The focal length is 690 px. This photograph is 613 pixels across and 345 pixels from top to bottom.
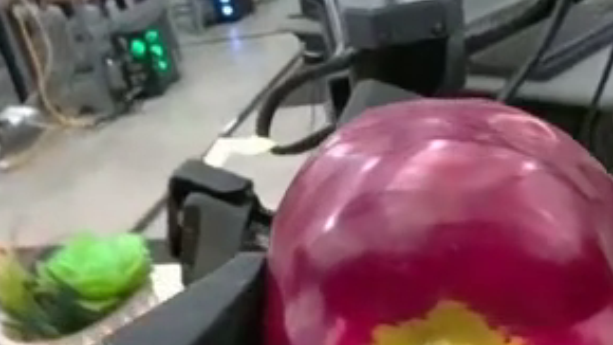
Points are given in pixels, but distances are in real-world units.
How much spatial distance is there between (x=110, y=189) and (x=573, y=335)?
3.65 m

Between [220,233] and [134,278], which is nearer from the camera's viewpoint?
[220,233]

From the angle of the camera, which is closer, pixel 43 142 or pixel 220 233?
pixel 220 233

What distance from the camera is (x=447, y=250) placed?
78 millimetres

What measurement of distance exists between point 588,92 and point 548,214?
3.231ft

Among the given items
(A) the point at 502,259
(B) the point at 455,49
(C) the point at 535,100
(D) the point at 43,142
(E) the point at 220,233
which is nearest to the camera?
(A) the point at 502,259

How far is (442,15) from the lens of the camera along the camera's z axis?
324 mm

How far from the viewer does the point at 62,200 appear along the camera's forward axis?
3.60m

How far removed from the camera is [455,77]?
0.34 meters

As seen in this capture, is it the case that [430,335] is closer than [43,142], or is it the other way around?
[430,335]

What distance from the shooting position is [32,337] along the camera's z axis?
56.4 centimetres

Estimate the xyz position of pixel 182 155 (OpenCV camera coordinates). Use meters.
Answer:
(-0.653, -0.092, 3.823)

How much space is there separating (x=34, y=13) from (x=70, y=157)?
3.571 feet

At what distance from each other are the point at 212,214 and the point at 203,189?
0.01 metres

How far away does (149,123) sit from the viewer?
4495 mm

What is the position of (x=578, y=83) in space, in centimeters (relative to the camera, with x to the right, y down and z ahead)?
(41.5, -13.6, 100.3)

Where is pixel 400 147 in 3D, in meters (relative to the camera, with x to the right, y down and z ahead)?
(0.013, -0.003, 0.090)

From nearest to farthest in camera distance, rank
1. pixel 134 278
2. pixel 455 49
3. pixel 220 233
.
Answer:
pixel 220 233, pixel 455 49, pixel 134 278

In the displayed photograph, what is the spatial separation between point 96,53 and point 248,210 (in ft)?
15.46

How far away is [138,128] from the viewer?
444.2cm

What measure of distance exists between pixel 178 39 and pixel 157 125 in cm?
193.7

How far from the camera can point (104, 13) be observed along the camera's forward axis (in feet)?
16.73

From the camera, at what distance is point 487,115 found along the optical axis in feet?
0.32
